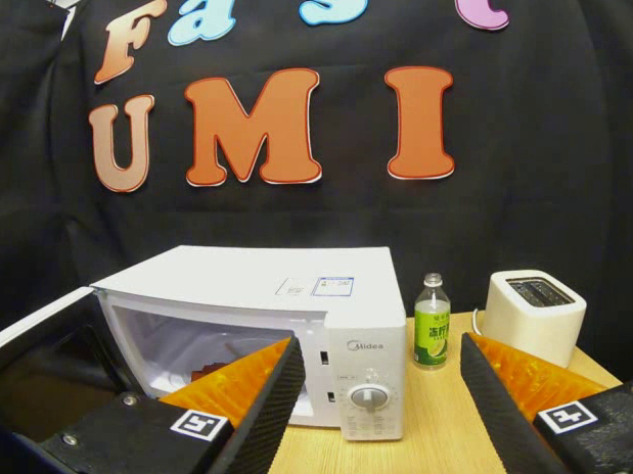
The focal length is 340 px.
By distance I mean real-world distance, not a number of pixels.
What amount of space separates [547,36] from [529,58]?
12.5 centimetres

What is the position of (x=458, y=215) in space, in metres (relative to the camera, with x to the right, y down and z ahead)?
(0.333, -0.054, 0.718)

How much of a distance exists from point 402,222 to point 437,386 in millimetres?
431

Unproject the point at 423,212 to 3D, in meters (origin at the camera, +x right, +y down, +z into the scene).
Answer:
(0.249, -0.061, 0.731)

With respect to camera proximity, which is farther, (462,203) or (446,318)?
(462,203)

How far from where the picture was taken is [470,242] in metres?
0.728

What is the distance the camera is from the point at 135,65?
74.9 centimetres

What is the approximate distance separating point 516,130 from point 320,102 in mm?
489

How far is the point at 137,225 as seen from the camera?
87.1 centimetres

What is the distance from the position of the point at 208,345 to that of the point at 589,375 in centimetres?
68.0

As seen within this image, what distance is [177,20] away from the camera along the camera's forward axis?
698 mm

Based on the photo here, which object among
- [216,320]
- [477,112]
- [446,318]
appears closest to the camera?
[216,320]

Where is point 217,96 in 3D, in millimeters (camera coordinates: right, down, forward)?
(-269, -391, 740)

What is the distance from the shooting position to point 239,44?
69.9cm

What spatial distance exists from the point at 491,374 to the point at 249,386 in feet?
0.303

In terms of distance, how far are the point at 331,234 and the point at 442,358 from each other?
41.0 centimetres

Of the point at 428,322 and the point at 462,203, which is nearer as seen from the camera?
the point at 428,322

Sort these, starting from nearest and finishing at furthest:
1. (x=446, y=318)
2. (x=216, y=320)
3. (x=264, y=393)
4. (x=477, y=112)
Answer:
(x=264, y=393) < (x=216, y=320) < (x=446, y=318) < (x=477, y=112)

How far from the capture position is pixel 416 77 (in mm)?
656

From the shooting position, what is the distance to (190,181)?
31.67 inches

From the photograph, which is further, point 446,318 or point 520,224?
point 520,224

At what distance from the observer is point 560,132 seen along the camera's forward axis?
2.032 feet

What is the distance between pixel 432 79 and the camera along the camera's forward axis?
65.2cm
